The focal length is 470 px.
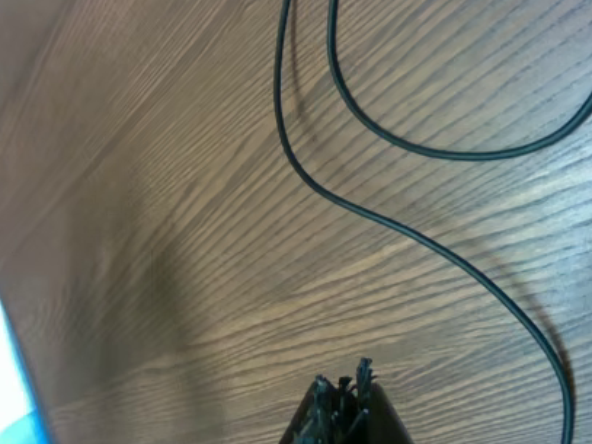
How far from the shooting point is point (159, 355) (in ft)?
1.502

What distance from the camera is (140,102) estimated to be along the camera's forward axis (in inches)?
17.73

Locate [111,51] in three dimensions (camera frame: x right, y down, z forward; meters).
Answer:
(-0.174, -0.162, 0.478)

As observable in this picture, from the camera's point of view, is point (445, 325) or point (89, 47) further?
point (89, 47)

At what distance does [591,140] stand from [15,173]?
0.654m

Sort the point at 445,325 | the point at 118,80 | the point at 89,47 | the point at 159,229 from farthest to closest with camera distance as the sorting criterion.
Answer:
1. the point at 89,47
2. the point at 118,80
3. the point at 159,229
4. the point at 445,325

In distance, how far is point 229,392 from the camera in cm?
39.4

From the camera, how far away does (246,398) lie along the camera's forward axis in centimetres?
38.1

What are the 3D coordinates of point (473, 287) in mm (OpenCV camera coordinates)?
(98, 36, 250)

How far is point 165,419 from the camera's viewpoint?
0.458 m

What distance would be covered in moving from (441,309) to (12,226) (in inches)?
23.62

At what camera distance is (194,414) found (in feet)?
1.404

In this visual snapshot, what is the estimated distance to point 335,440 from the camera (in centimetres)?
6.8

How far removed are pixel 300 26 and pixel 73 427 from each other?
529mm

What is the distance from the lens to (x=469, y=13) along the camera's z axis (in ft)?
0.799

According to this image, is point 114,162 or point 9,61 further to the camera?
point 9,61

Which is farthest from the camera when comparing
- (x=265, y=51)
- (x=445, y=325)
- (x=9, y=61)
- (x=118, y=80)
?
(x=9, y=61)

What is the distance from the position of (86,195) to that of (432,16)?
0.407 m

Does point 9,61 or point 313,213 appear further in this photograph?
point 9,61

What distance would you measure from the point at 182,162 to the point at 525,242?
28.7 cm

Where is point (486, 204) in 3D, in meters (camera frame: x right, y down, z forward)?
(0.102, -0.009, 0.243)

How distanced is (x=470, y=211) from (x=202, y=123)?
234mm

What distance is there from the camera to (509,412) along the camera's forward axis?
240 mm
